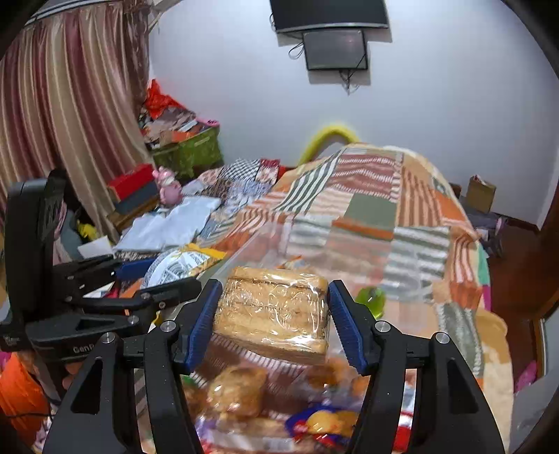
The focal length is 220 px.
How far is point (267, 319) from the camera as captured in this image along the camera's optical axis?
0.095 meters

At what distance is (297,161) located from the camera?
1.628 m

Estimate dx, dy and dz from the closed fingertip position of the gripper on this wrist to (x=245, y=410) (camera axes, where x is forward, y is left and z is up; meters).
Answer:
(0.014, 0.026, -0.123)

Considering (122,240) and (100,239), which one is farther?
(122,240)

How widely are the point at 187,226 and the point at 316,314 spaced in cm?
75.8

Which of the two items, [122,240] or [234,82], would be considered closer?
[122,240]

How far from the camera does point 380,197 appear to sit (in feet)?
1.513

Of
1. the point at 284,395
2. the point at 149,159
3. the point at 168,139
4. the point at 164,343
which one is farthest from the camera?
the point at 149,159

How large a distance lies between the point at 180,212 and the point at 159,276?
2.695ft

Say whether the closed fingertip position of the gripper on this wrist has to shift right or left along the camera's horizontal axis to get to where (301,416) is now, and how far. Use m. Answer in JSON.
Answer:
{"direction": "right", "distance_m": 0.023}

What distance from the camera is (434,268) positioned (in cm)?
29.7

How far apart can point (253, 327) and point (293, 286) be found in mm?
27

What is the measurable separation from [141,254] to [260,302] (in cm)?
79.9

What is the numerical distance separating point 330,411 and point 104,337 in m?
0.172

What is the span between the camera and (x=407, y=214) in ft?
1.359

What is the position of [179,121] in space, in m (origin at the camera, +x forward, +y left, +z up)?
(1.596, 0.828, 0.971)

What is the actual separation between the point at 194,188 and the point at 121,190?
0.409 meters

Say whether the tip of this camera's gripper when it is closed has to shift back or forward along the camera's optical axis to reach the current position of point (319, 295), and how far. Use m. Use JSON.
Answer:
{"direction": "back", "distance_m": 0.029}

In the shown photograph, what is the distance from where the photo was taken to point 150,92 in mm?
1525

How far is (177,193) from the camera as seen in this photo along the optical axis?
3.408 feet

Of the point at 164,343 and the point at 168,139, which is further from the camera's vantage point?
the point at 168,139

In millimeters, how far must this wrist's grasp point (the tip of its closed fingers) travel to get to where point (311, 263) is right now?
262

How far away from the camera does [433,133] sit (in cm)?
103.1

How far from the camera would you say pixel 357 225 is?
1.253 ft

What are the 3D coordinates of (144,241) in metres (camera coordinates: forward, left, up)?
(0.747, 0.510, -0.038)

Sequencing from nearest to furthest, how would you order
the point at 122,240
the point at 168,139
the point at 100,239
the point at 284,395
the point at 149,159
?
the point at 284,395
the point at 100,239
the point at 122,240
the point at 168,139
the point at 149,159

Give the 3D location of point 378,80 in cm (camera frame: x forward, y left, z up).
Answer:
(99.2, -66.4, 95.7)
